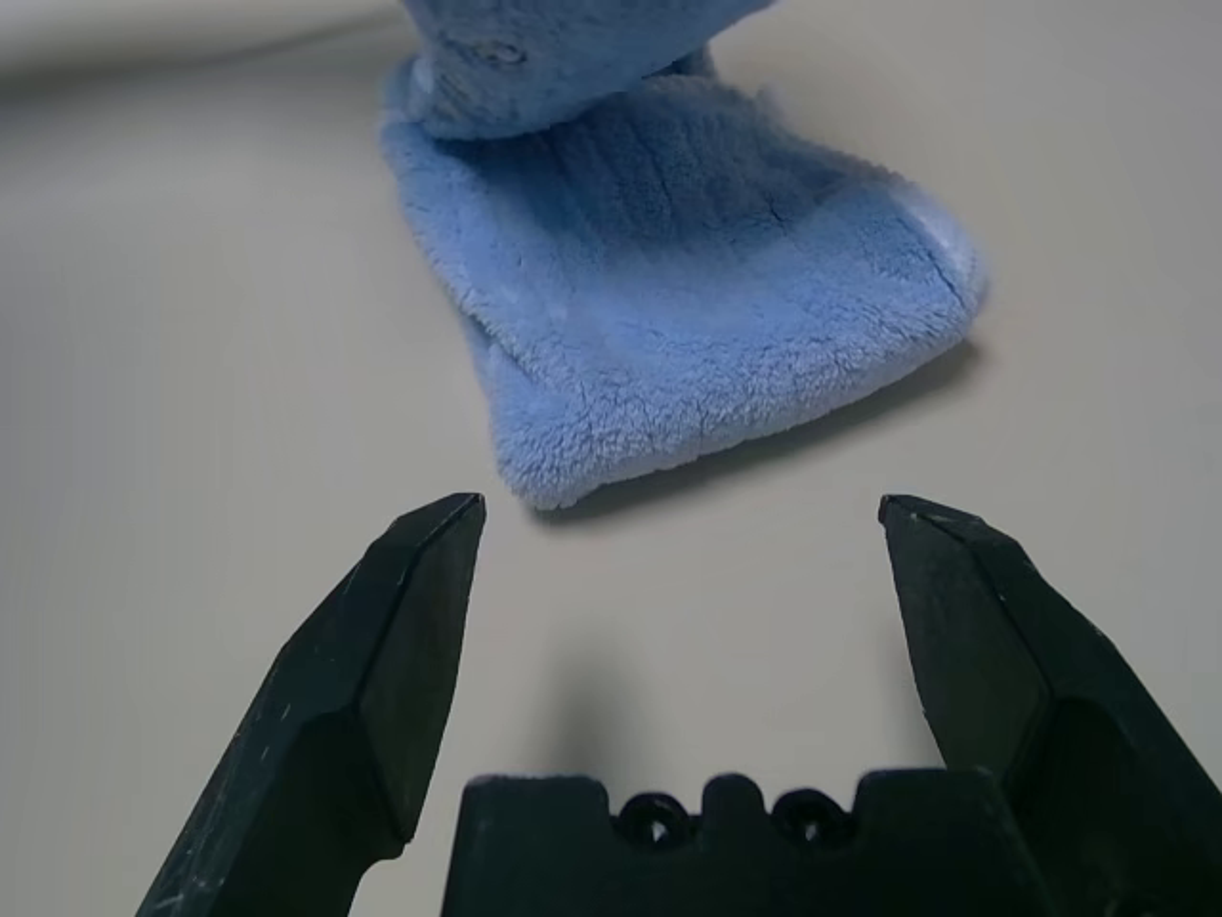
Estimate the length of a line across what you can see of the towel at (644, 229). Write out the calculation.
Actual size ≈ 12.3 cm
Edge pixels: (454, 297), (848, 157)
Size in the image = sqrt((848 - 454)^2 + (297 - 157)^2) = 418 px
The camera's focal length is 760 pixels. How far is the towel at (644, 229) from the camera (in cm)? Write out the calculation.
Depth = focal length * actual size / size in the image = 760 * 12.3 / 418 = 22.4 cm
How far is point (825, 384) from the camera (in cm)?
18.8
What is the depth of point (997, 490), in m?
0.189
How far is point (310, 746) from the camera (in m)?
0.072
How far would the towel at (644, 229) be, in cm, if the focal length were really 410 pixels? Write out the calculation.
Depth = focal length * actual size / size in the image = 410 * 12.3 / 418 = 12.1 cm
